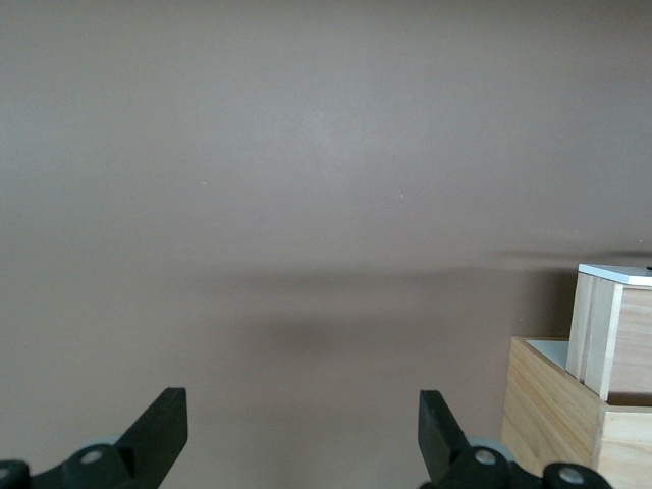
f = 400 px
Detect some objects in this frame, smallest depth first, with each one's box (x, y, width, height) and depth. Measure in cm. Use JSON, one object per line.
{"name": "light wooden box", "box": [566, 264, 86, 136], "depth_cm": 40.3}
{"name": "light wooden box", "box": [501, 337, 151, 152], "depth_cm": 47.6}

